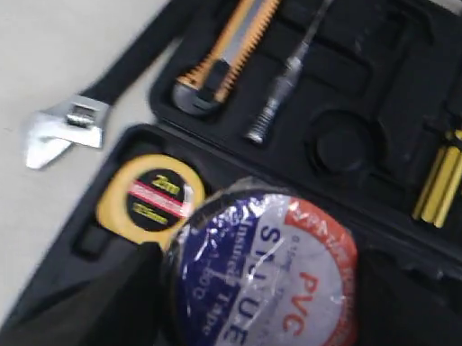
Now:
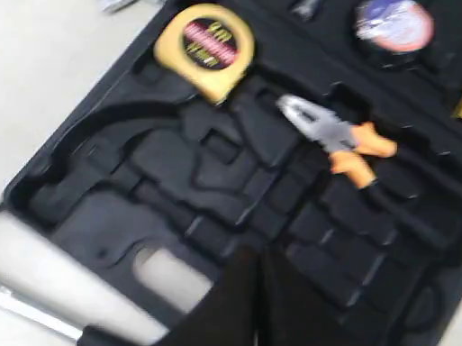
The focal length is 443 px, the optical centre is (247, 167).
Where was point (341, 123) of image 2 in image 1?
hidden
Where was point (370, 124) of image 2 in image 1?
hidden
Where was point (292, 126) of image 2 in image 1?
hidden
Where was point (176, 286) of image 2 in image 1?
out of view
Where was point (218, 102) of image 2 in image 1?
hidden
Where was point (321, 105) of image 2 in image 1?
hidden
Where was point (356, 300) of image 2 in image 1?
out of view
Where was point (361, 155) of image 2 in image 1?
hidden
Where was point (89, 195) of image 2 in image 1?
out of view
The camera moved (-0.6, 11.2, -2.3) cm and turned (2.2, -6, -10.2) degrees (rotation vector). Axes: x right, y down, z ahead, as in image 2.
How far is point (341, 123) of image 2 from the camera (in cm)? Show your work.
Same point in image 1: hidden, so can't triangulate
Estimated depth ≈ 31.6 cm
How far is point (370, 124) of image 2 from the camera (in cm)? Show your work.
Same point in image 1: hidden, so can't triangulate
Estimated depth ≈ 31.7 cm
